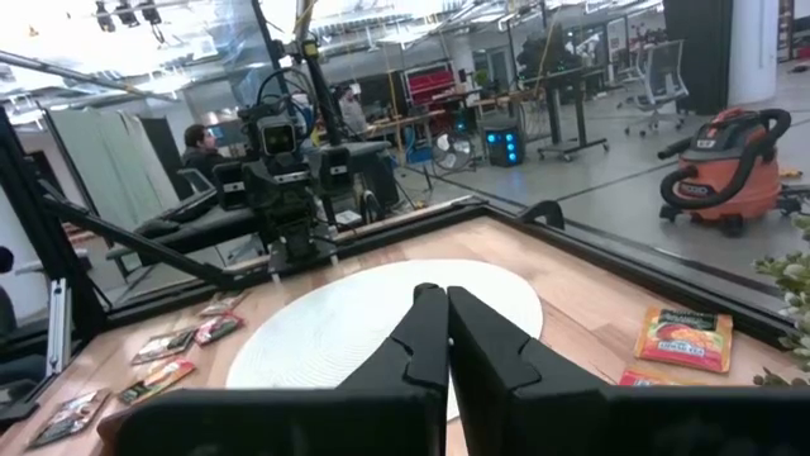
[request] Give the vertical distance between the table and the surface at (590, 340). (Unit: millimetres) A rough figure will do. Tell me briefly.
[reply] It's 0 millimetres up.
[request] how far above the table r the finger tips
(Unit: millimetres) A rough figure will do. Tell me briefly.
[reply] The tips are 202 millimetres up.
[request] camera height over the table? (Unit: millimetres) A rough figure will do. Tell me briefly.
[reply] It's 254 millimetres up.
